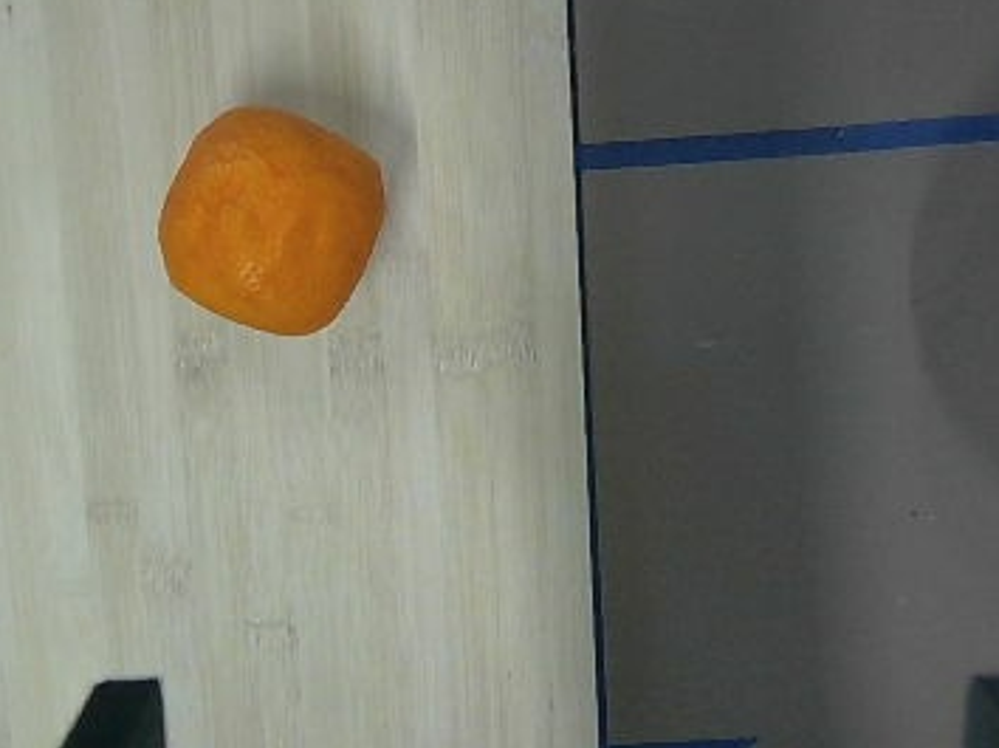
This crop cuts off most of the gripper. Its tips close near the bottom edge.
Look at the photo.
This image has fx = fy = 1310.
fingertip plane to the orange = 0.253 m
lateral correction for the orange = Left
